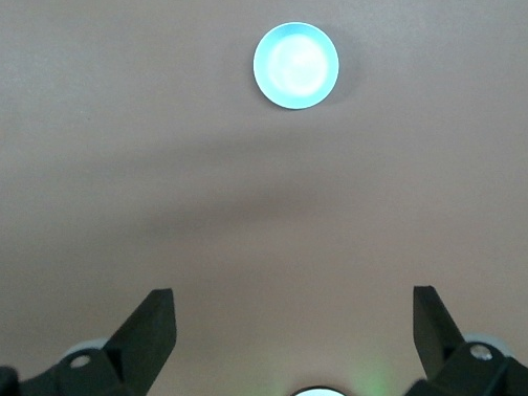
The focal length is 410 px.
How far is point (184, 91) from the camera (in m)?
0.611
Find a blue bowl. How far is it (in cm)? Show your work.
Location: (295, 67)
Edges: (295, 22), (295, 109)
Apparent size = 109 − 22 = 87 px
True size ≈ 12.1 cm
Distance = focal length × true size / apparent size = 410 × 12.1 / 87 = 57.0 cm
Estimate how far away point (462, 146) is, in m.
0.631
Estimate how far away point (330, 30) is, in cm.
59.7
